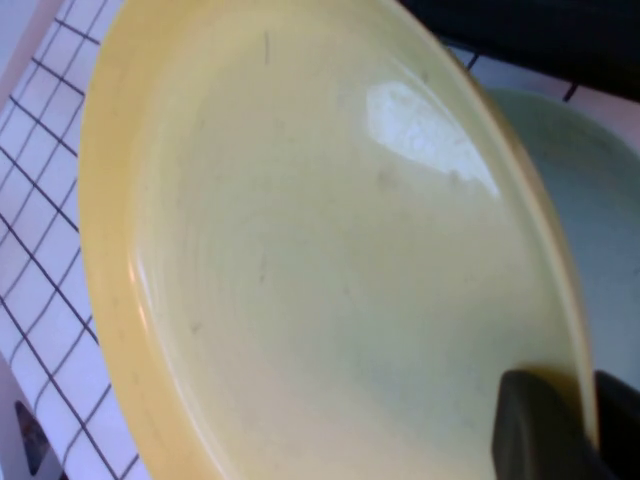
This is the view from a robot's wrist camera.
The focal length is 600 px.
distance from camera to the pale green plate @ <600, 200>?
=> about 23.5 cm
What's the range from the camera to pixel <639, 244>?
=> about 22.4 cm
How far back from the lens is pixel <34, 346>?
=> about 46.4 cm
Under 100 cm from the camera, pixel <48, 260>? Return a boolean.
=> true
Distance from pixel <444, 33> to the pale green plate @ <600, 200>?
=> about 11.8 cm
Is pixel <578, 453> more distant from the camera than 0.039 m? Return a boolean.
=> true
